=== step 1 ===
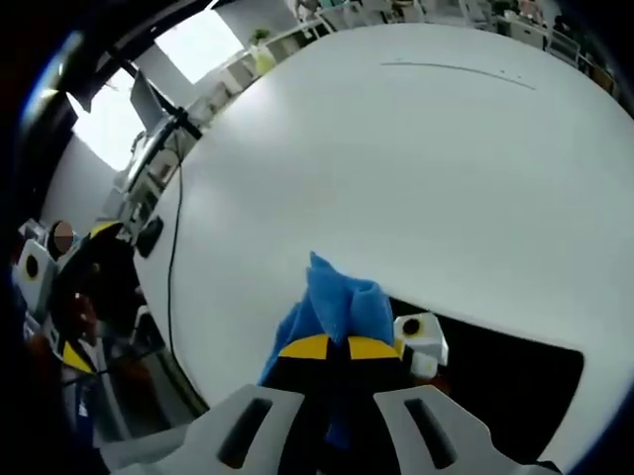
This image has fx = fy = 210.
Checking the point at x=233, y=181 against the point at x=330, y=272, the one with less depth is the point at x=330, y=272.
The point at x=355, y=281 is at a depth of 4.6 inches.
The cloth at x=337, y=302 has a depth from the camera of 4.3 inches.
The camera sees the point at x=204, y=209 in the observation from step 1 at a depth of 10.7 inches.
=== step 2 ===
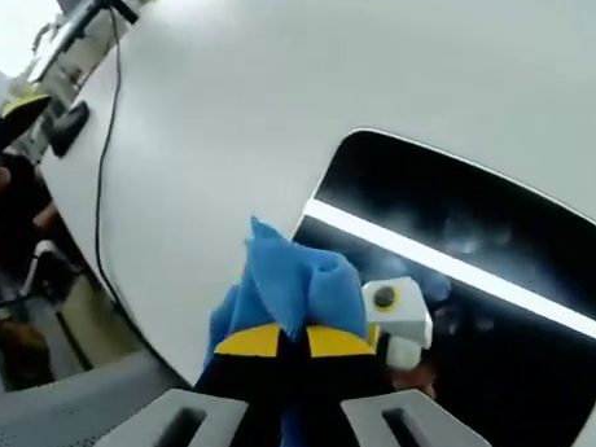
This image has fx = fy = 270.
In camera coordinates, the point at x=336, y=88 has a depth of 6.8 inches.
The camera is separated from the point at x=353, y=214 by 5.7 inches.
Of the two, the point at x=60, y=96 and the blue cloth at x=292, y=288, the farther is the point at x=60, y=96.
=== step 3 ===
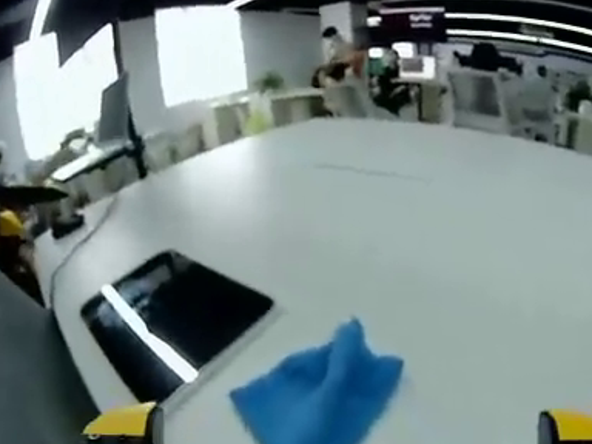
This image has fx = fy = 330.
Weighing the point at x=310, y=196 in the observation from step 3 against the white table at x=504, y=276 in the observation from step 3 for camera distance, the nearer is the white table at x=504, y=276 in the observation from step 3.
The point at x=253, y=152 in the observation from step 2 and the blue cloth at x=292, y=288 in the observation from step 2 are 4.1 inches apart.
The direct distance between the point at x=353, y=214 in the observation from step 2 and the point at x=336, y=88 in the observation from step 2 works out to 3.7 inches.
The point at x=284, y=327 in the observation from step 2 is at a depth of 4.1 inches.
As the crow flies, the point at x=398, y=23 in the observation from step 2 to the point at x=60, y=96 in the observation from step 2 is 84.0 inches.
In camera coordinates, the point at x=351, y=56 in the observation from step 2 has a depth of 7.0 inches.
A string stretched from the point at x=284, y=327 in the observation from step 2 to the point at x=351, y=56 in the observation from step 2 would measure 7.4 inches.
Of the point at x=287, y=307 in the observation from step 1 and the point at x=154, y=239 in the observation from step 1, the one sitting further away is the point at x=154, y=239 in the observation from step 1.
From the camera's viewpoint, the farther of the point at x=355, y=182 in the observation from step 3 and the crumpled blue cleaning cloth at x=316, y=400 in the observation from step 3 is the point at x=355, y=182 in the observation from step 3.
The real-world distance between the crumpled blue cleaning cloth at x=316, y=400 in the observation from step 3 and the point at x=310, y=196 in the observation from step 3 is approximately 15.1 inches.
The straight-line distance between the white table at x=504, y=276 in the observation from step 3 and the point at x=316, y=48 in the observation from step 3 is 233.3 inches.
